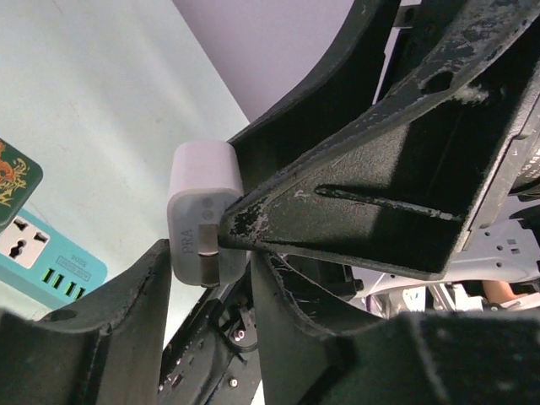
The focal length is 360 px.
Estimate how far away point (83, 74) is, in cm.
42.9
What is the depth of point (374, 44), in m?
0.16
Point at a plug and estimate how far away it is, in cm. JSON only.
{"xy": [204, 211], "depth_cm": 12.1}
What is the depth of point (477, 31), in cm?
10.4
